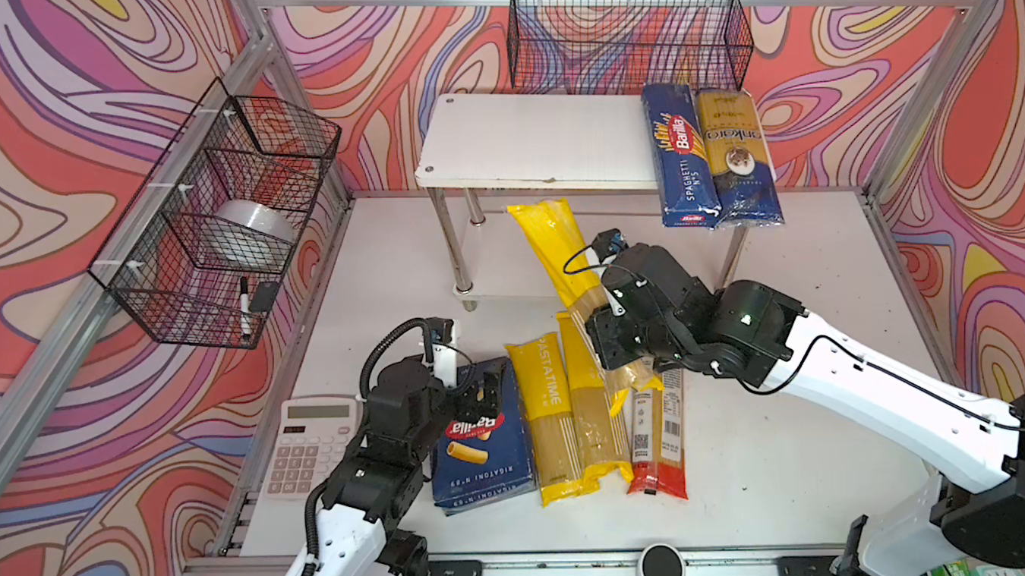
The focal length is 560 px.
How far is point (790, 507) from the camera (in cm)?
82.7
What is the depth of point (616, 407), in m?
0.663
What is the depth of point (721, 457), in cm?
87.1
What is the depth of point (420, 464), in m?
0.610
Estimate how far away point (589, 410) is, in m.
0.886
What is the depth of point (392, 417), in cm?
58.9
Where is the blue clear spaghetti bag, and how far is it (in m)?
(750, 196), 0.707 m
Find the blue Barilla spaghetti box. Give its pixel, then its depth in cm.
(689, 199), 68.9 cm
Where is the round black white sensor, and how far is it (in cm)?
(660, 570), 72.2 cm
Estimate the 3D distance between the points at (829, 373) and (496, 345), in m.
0.652
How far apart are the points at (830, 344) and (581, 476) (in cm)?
50.3
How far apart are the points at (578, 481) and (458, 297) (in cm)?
37.5
